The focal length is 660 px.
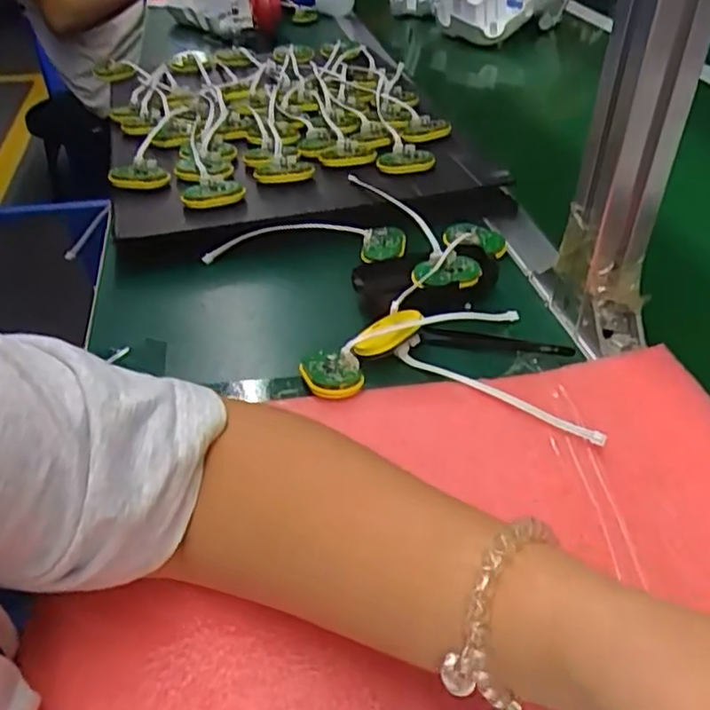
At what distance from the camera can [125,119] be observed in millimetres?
720

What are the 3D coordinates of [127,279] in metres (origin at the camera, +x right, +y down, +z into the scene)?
(-0.195, -0.065, 0.566)

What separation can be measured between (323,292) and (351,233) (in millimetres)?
58

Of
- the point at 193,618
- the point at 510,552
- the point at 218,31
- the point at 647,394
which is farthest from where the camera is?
the point at 218,31

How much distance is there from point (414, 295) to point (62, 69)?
143.6 cm

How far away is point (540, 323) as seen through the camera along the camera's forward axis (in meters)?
0.494

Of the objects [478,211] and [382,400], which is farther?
[478,211]

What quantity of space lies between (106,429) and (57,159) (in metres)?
1.681

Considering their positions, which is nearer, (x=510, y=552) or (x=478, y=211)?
(x=510, y=552)

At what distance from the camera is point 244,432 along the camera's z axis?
29.3 cm

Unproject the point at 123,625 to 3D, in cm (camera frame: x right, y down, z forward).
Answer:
(-11.0, 12.8, 31.4)

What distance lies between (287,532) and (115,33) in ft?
5.060

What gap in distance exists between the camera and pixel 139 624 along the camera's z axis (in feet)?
1.029

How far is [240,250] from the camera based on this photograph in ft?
1.879

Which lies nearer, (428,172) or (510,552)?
(510,552)

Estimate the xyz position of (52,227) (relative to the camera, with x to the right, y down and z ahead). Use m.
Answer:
(-0.467, -0.197, 1.025)

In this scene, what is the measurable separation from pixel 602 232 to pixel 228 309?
1.034 feet

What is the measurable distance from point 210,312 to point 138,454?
33.1cm

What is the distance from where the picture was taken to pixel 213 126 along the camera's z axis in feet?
2.283

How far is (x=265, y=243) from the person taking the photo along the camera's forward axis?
0.571 m

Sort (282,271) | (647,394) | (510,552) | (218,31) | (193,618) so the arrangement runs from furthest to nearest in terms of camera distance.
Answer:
1. (218,31)
2. (282,271)
3. (647,394)
4. (193,618)
5. (510,552)

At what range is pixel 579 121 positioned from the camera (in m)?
1.241

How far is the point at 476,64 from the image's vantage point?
1.152 m
